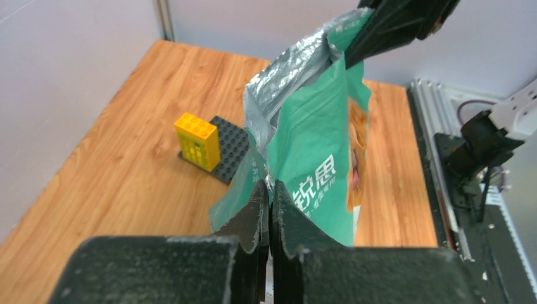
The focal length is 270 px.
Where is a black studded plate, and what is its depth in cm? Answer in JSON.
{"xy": [233, 142], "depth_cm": 56.4}
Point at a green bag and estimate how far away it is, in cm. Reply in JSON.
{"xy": [306, 96], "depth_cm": 16.3}
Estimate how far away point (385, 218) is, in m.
0.514
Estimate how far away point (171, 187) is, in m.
0.499
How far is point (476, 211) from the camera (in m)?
0.539
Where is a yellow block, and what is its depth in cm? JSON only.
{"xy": [196, 131], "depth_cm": 44.4}
